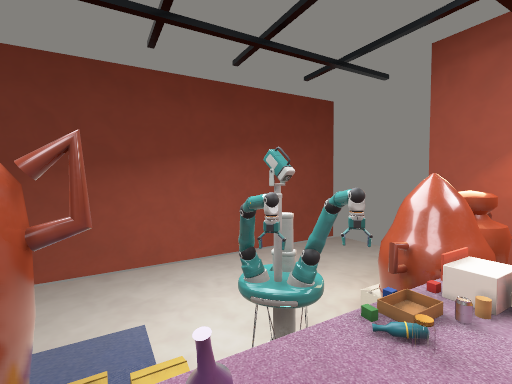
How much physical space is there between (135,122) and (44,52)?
54.85 inches

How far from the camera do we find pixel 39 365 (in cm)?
209.4

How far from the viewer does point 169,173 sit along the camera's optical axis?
14.971 feet

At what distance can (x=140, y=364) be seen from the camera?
2092 millimetres

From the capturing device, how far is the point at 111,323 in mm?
2704

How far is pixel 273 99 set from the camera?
5.53 m

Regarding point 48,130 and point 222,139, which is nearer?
point 48,130

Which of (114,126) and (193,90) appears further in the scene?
(193,90)

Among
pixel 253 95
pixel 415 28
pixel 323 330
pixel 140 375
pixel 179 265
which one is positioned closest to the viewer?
pixel 323 330

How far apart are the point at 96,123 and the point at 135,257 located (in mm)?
2145

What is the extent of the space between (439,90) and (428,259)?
3.62 metres

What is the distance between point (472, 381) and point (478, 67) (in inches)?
173.56

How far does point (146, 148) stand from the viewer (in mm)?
4367

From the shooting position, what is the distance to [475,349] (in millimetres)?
969

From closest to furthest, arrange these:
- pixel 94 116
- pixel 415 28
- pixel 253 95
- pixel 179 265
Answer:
pixel 415 28, pixel 94 116, pixel 179 265, pixel 253 95

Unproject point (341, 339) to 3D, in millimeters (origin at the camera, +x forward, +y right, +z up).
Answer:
(1038, 329, -567)

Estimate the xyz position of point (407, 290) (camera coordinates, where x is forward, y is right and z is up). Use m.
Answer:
(1.348, 0.756, -0.492)

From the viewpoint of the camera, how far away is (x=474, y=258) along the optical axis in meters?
1.47

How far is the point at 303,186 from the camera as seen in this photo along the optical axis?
6.01m

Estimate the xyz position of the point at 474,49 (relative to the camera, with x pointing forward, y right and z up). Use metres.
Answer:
(3.749, 3.035, 1.979)

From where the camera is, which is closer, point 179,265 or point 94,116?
point 94,116

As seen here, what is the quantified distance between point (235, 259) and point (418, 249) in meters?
3.43

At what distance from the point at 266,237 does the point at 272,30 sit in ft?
12.06
